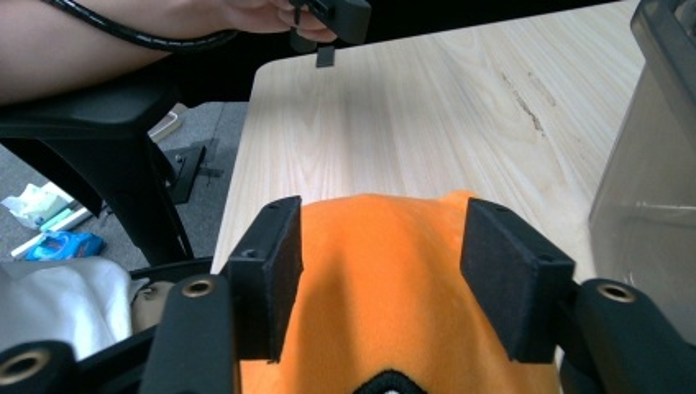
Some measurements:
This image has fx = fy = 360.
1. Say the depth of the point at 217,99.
53.4 in
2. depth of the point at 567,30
15.4 in
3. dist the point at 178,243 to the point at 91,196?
34.7 in
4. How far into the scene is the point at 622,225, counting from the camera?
7.1 in
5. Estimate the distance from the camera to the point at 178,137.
61.9 in
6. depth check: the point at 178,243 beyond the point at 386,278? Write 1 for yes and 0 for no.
1
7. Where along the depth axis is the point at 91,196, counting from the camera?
45.1 in
